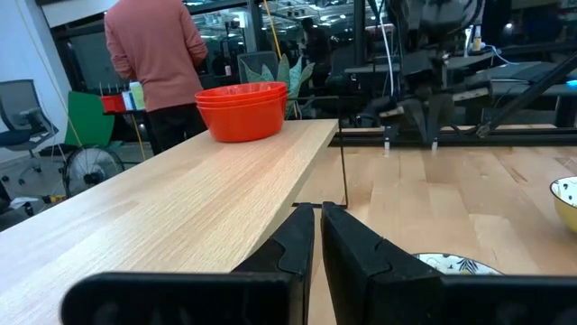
For a person standing where the camera is and facing the same way, which hand, left or right, is farther from the patterned bowl at (453, 264)? Answer: left
Suppose someone pokes the patterned bowl at (453, 264) so it slides right in the picture; does it go toward the centre or away from the centre of the frame? Answer: away from the centre
Tapping the speckled bowl at (562, 185) on its left edge sends it which way, toward the centre or away from the centre of the image? Answer: away from the centre
To move the speckled bowl at (562, 185) toward the frame edge it is already nearest, should the wrist yaw left or right? Answer: left
